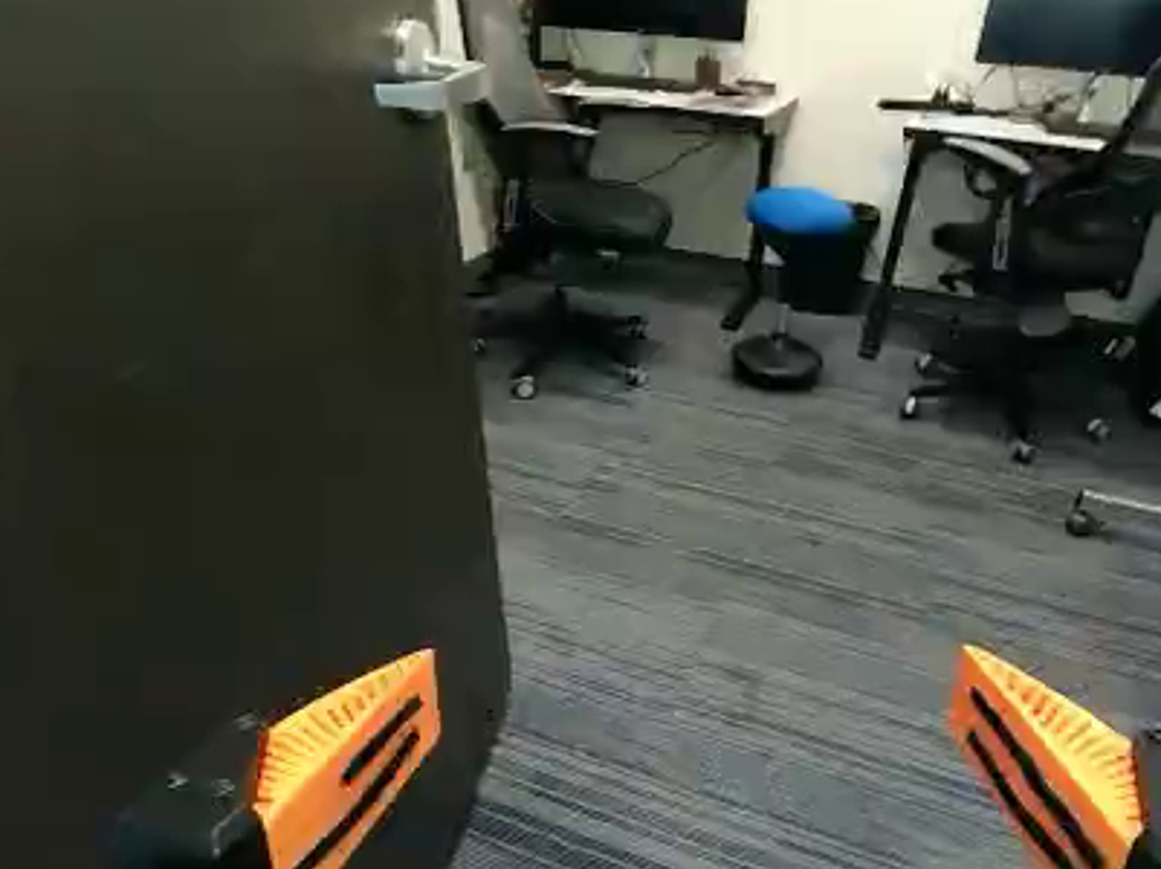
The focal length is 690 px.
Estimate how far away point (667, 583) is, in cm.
155.3
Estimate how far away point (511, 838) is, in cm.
107.7
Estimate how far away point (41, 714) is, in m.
0.310
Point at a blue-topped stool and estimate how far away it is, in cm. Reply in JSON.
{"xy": [820, 233], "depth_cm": 200.0}
